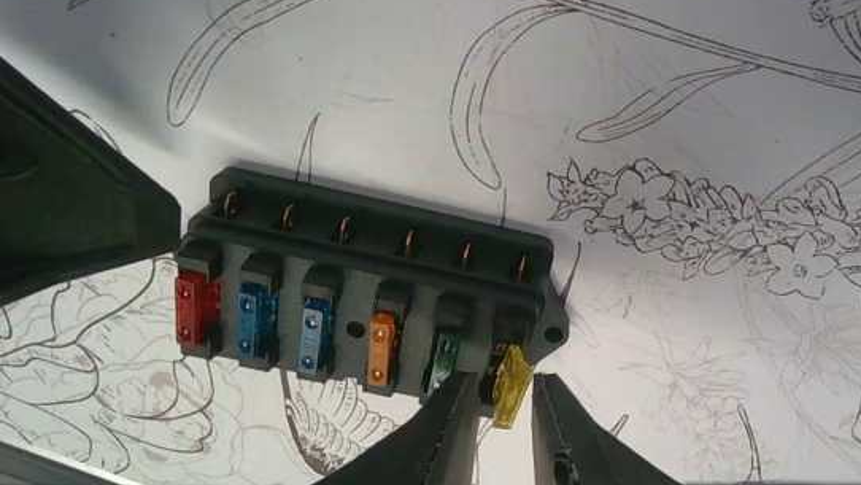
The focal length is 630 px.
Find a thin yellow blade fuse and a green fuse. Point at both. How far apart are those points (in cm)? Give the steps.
Thin yellow blade fuse: pixel (513, 379), depth ≈ 15.7 cm
Green fuse: pixel (447, 339), depth ≈ 15.7 cm
Gap across the image ≈ 2.0 cm
Depth gap = 15.7 − 15.7 = 0.0 cm
Straight-line distance = √(gap across the image² + depth gap²) = √(2.0² + 0.0²) = 2.0 cm
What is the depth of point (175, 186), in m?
0.174
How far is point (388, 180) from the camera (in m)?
0.171
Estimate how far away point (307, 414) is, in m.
0.210
